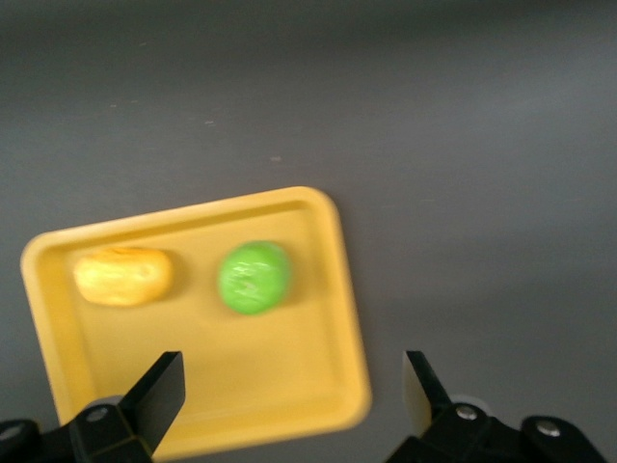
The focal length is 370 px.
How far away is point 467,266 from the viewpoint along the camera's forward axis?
0.42 metres

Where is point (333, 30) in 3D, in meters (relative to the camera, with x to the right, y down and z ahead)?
(0.024, -0.218, 0.399)

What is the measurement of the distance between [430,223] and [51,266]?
41.7 cm

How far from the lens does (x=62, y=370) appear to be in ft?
1.29

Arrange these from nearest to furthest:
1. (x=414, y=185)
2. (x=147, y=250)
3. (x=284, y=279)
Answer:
(x=284, y=279), (x=147, y=250), (x=414, y=185)

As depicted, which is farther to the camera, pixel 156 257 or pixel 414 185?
pixel 414 185

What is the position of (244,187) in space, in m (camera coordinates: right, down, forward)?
(-0.073, -0.050, 0.408)

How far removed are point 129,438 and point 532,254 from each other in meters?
0.45

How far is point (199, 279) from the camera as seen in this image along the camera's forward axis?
1.348ft

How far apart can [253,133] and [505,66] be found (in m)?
0.29

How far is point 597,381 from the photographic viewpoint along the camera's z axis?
435 mm

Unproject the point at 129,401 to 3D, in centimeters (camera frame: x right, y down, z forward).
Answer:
(-5.7, 5.3, 11.7)

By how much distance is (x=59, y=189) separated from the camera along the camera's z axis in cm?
40.4

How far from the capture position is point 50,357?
392mm

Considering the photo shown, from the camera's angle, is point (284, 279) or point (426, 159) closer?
point (284, 279)

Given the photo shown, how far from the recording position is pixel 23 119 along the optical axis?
39.8 centimetres

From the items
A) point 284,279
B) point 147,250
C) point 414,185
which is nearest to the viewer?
point 284,279

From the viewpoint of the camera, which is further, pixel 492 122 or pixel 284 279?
pixel 492 122

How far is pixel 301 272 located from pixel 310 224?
0.178ft

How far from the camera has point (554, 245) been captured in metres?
0.42

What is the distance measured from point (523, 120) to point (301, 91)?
9.73 inches

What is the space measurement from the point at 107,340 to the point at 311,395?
0.780ft

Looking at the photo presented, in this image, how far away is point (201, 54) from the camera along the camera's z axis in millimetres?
397
